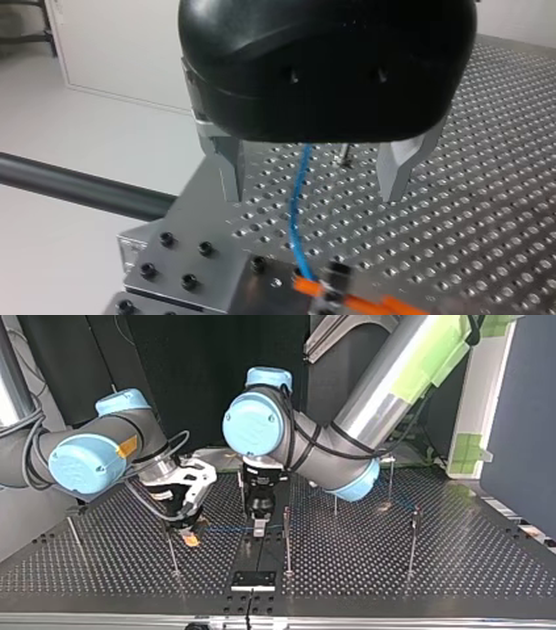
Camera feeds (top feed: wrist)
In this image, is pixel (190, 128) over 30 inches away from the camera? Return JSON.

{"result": true}

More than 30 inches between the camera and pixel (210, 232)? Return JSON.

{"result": false}

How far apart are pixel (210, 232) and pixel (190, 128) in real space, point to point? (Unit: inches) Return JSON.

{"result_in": 54.3}

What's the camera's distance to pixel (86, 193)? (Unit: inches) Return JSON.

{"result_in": 14.9}

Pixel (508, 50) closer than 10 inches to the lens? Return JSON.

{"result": false}

